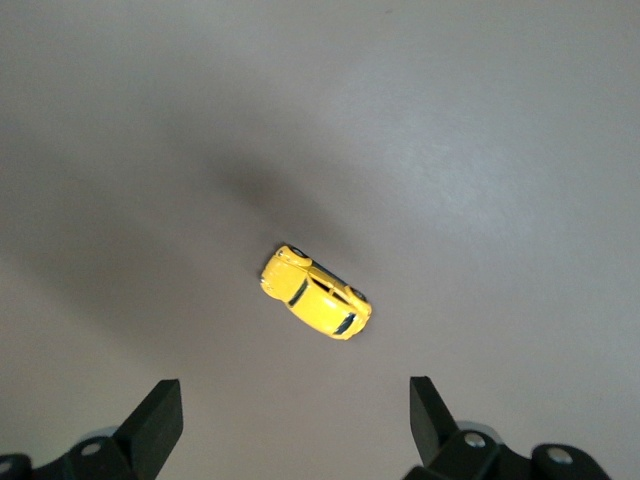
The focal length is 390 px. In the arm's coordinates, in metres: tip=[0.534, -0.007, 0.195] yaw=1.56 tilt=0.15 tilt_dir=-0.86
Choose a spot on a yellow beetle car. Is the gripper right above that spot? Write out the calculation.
Yellow beetle car: pixel (321, 299)
Going straight down, the gripper lands at: (333, 259)
Gap right in the image ≈ -0.007 m
Gap up in the image ≈ -0.025 m
Image right, in the arm's axes = (cos(yaw), sin(yaw)) = (cos(1.56), sin(1.56)) = (0.011, 1.000)
Image up, in the arm's axes = (-sin(yaw), cos(yaw)) = (-1.000, 0.011)
Move = gap right × image right + gap up × image up = -0.007 × (0.011, 1.000) + (-0.025) × (-1.000, 0.011) = (0.025, -0.007) m
Target = tip + move = (0.534, -0.007) + (0.025, -0.007) = (0.559, -0.014) m
Distance to move = √(0.025² + (-0.007)²) = 0.026 m
Lined up (within 0.02 m)? 0.026 ≥ 0.02, so no
